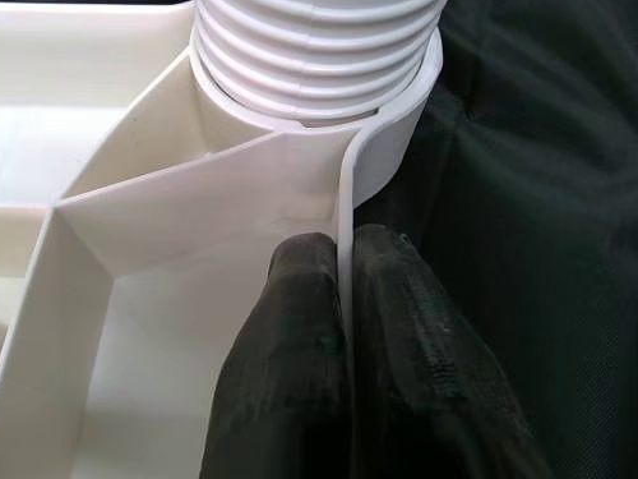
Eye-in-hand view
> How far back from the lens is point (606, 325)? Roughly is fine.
The estimated depth of point (606, 325) from the camera is 13 cm.
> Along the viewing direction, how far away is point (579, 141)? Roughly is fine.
The distance from the camera to point (579, 141) is 16 cm.
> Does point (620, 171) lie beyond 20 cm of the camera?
nope
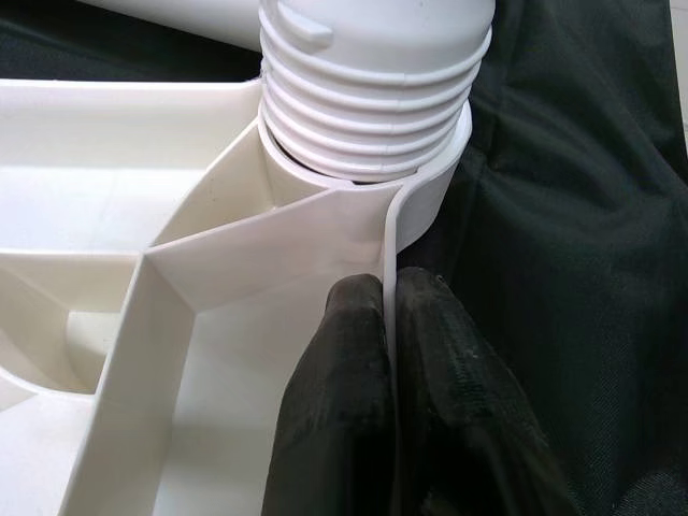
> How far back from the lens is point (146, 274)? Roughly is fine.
The estimated depth of point (146, 274) from the camera is 11 cm.
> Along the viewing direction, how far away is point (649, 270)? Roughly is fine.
The distance from the camera to point (649, 270) is 13 cm.
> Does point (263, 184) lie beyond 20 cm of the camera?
nope
